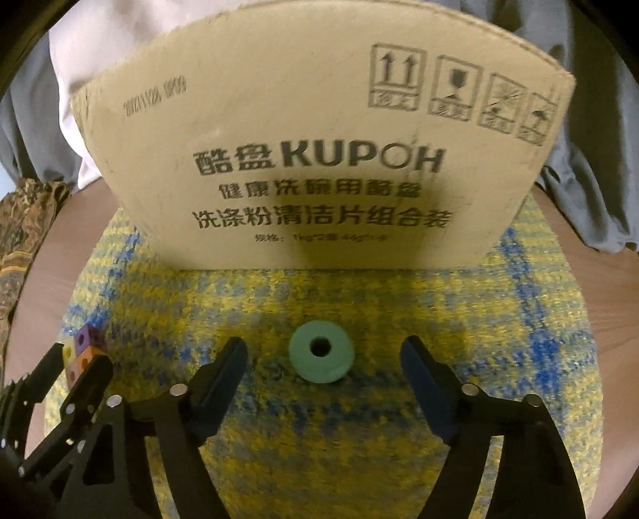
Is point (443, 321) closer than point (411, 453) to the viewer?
No

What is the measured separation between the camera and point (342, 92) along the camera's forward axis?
0.065 m

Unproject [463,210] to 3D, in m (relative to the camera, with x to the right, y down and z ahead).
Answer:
(0.071, -0.033, 0.108)

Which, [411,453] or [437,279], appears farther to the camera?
[437,279]

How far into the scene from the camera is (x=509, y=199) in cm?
9.7

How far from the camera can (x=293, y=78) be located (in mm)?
61

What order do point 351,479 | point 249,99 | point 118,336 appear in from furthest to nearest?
point 118,336
point 351,479
point 249,99

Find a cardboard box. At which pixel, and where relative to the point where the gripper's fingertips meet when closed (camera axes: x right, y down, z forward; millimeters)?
(320, 160), offset (-2, -82, -39)

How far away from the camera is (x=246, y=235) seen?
0.132 meters

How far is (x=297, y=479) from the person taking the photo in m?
0.096

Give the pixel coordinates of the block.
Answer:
(86, 351)

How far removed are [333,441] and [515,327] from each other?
0.469 feet

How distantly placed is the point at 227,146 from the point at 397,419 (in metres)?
0.154

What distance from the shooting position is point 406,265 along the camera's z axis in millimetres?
154

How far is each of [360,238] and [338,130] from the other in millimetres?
65

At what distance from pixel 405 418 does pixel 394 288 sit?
0.082m

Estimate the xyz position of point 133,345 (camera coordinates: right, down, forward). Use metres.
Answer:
(-0.141, 0.053, 0.137)

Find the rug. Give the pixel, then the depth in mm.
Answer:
[280,304], 154 mm

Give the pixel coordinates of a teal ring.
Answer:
(322, 357)

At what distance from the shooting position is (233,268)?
0.163m

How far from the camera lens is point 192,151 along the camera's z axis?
0.083m
